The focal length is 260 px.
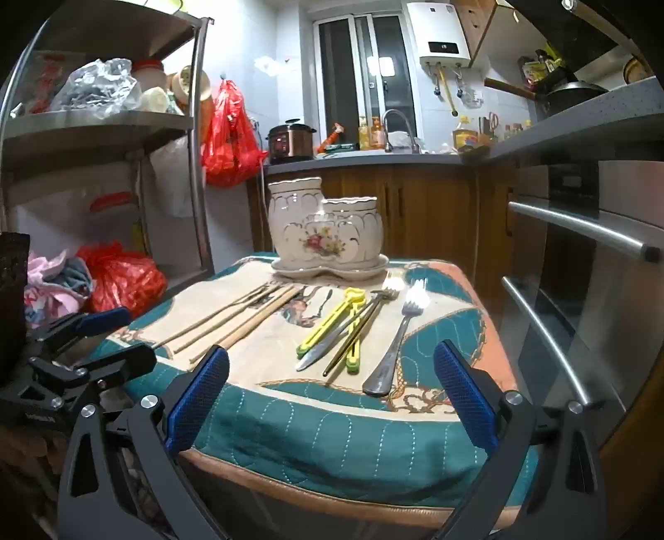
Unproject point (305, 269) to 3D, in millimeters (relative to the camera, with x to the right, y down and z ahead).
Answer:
(-41, -7, 381)

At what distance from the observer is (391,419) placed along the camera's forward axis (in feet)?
0.46

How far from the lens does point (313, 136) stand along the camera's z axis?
1790 mm

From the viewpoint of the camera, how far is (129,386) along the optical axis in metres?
0.17

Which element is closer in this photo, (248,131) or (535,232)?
(535,232)

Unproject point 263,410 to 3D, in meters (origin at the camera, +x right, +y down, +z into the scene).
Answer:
(-0.046, 0.091, 0.149)

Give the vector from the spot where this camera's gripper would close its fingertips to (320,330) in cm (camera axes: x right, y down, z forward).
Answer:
(-1.2, 1.6, 10.8)

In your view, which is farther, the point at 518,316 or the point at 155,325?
the point at 518,316

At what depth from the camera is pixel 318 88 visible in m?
1.68

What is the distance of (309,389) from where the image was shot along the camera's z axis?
0.557 feet

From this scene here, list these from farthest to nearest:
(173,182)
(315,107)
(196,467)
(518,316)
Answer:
(315,107) > (173,182) > (518,316) > (196,467)

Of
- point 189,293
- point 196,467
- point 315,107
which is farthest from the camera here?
point 315,107

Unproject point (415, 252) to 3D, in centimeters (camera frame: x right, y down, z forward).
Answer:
(40.5, -10.7, 120.5)

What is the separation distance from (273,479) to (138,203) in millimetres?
969

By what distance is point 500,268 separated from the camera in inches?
29.40

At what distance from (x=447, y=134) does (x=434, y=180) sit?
66.0cm

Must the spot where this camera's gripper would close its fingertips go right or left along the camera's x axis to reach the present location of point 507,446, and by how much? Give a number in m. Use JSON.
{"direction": "right", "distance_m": 0.044}

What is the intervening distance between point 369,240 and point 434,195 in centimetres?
90.4

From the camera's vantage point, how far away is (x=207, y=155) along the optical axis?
3.240 feet

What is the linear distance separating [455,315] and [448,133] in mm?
1633

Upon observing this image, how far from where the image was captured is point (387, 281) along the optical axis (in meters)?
0.37

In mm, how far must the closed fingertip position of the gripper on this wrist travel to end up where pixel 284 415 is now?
66

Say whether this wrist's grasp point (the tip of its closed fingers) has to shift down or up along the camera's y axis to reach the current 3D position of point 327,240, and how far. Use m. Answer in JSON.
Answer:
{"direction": "up", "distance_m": 0.085}

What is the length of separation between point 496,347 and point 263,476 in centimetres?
21.6

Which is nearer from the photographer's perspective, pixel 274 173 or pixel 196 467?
pixel 196 467

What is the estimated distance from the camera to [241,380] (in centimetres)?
17.7

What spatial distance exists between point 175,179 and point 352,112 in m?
1.52
